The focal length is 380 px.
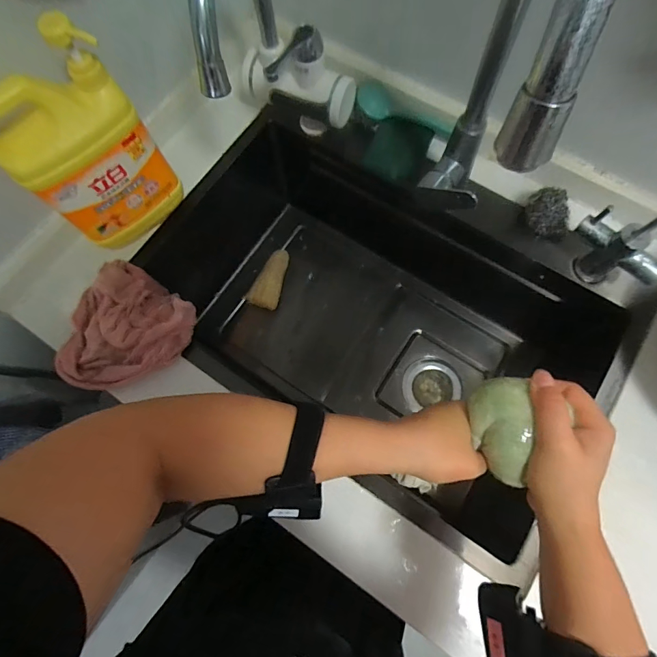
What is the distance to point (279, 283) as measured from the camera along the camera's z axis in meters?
0.726

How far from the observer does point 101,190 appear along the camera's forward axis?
0.435m

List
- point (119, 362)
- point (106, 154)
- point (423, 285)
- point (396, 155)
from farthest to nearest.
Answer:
point (423, 285)
point (396, 155)
point (119, 362)
point (106, 154)

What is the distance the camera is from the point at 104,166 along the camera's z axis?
42.2 centimetres

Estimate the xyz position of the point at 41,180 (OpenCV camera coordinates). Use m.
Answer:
(-0.291, -0.150, 0.387)

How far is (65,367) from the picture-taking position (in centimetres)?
46.9

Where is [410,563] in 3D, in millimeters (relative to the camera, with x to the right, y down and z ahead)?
(91, 259, 422)

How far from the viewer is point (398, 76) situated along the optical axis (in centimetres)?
58.7

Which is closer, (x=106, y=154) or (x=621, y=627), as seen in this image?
(x=621, y=627)

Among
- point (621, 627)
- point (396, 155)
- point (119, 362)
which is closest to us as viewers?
point (621, 627)

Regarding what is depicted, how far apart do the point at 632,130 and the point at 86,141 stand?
658 mm

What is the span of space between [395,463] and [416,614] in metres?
0.232

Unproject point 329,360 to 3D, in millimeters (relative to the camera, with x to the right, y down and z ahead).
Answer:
(2, 61, 715)

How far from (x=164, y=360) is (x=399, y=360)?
1.333ft

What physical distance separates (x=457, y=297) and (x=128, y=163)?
0.564 meters

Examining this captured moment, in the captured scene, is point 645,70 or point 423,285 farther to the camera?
point 423,285

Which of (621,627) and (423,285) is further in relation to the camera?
(423,285)

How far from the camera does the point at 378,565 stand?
0.419 metres

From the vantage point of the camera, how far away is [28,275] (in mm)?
513

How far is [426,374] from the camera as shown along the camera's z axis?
0.711 m

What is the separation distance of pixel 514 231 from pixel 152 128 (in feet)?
1.820

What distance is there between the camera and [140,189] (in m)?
0.478

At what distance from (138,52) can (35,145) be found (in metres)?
0.240
